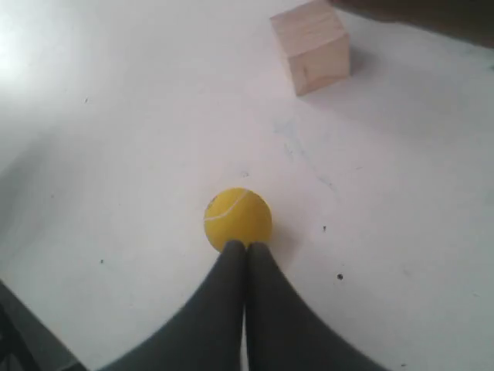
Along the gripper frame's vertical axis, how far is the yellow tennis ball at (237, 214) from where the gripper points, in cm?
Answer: 7 cm down
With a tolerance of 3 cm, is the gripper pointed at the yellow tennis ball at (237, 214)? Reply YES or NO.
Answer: NO
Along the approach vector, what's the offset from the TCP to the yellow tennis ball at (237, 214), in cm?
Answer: Roughly 17 cm
